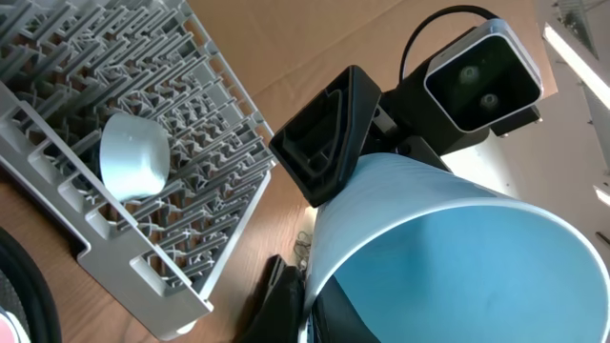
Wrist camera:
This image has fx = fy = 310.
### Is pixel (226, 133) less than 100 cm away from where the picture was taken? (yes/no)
Yes.

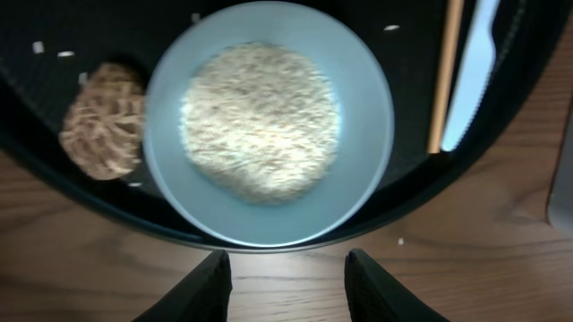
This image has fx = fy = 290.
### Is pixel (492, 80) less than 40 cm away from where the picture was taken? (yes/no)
Yes.

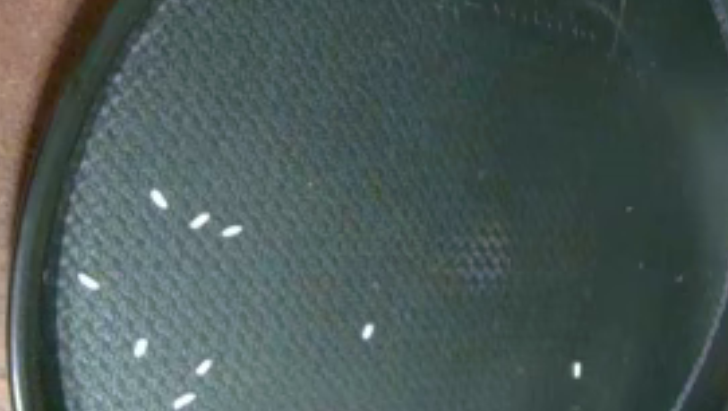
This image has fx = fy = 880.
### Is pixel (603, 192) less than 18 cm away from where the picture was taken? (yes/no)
No.

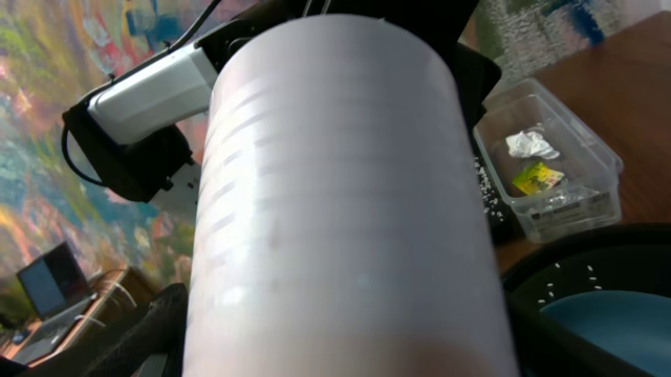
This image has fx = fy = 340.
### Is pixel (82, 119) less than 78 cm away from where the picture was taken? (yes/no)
Yes.

